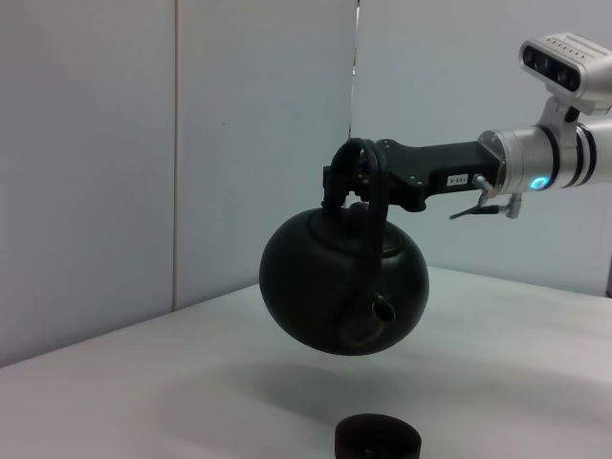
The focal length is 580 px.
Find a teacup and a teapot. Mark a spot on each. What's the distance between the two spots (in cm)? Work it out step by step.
Teacup: pixel (378, 441), depth ≈ 37.3 cm
Teapot: pixel (344, 288), depth ≈ 37.5 cm
Gap across the image ≈ 9.9 cm
Depth gap = 37.5 - 37.3 = 0.2 cm
Total distance = √(gap across the image² + depth gap²) = √(9.9² + 0.2²) = 9.9 cm
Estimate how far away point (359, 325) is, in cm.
37.4
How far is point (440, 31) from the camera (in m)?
0.853
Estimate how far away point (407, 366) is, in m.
0.524
